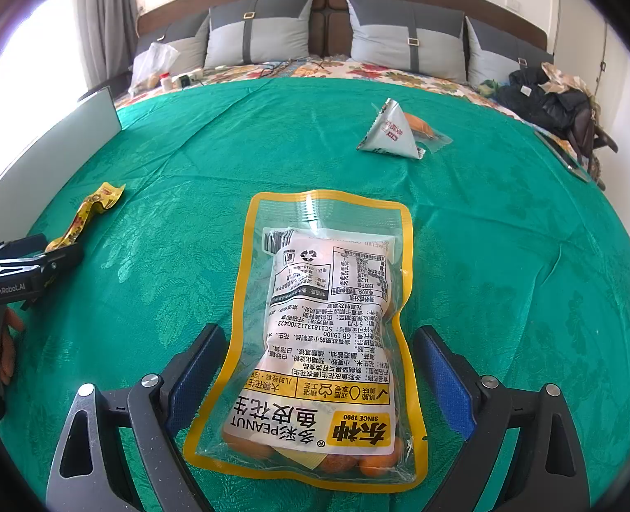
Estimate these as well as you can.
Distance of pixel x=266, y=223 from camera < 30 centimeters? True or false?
true
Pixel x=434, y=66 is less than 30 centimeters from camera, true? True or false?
false
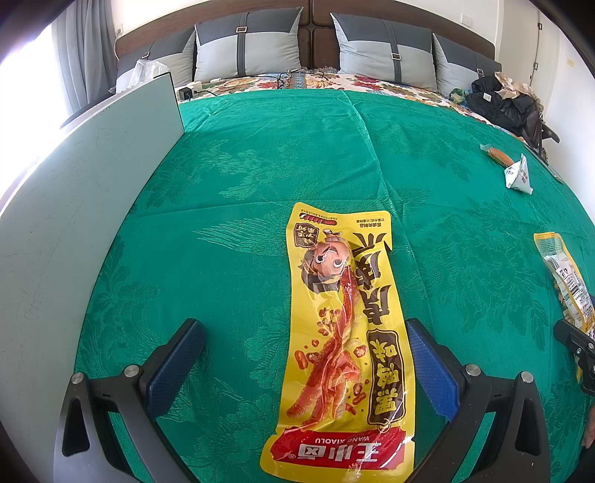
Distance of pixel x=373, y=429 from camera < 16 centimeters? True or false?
true
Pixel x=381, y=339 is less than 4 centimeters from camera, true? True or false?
false
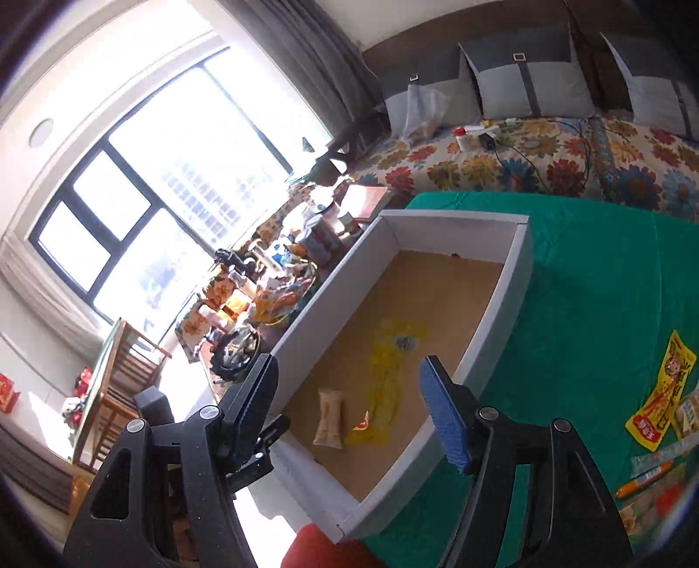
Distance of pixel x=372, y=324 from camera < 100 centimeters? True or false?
true
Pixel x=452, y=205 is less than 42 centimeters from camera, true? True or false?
false
